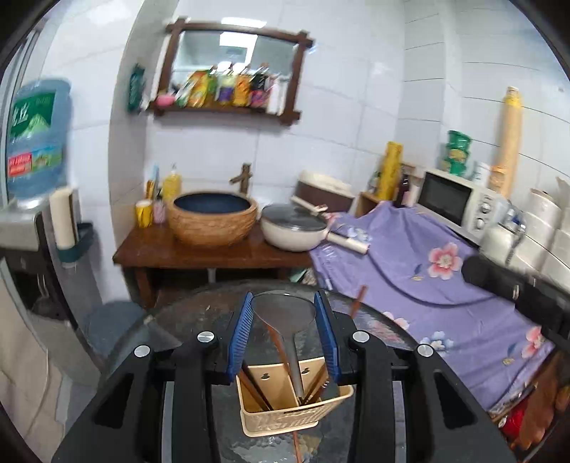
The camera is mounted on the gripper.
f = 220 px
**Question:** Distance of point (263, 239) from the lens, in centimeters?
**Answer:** 93.7

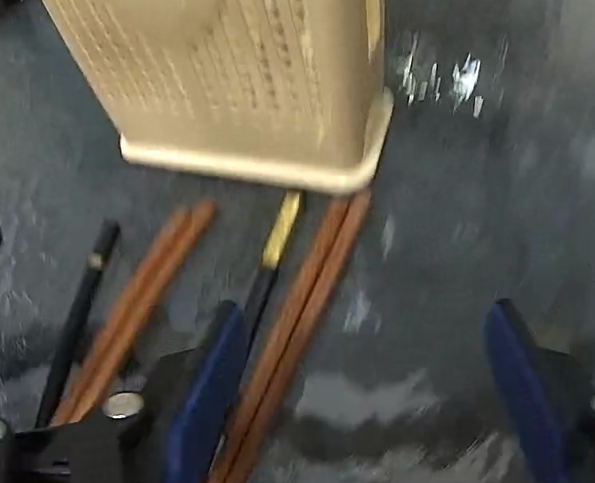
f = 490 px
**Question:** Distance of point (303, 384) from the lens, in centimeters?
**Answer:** 16.5

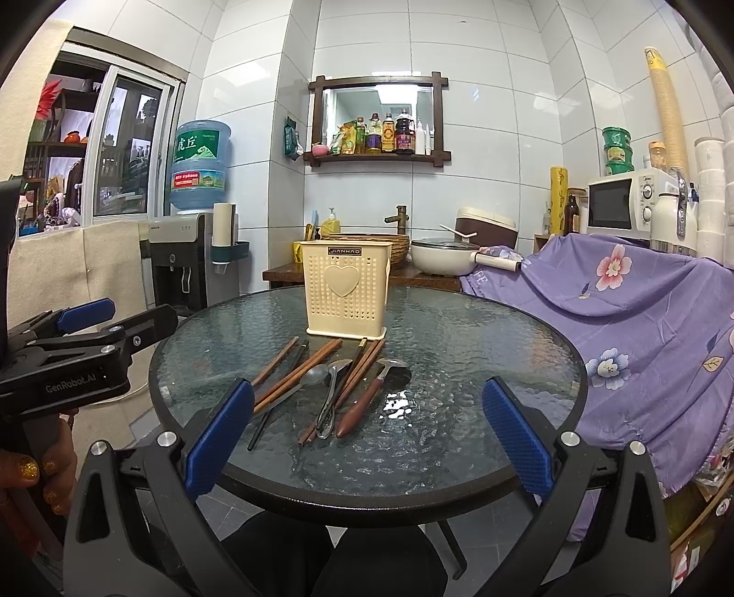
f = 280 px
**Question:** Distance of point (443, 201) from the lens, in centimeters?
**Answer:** 136.8

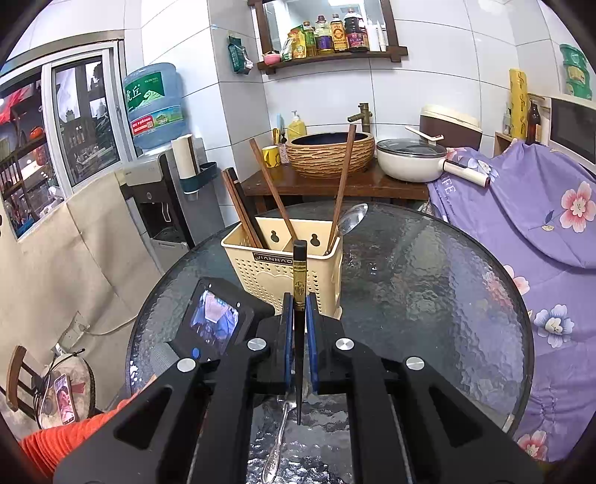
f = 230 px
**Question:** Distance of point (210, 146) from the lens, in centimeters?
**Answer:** 94.2

